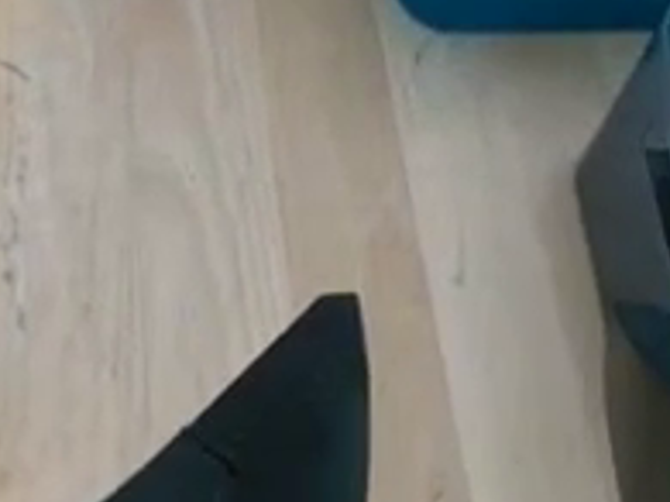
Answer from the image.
> Can you tell how far pixel (29,489) is from the camera? Report lengths in cm. Tell me briefly.
Estimated at 31.2 centimeters.
> Can you tell how far pixel (520,293) is from the camera? Report lengths in cm. Tell me briefly.
Estimated at 38.4 centimeters.
> Can you tell how far pixel (67,434) is from the camera? Report lengths in cm. Tell me briefly.
Estimated at 32.1 centimeters.
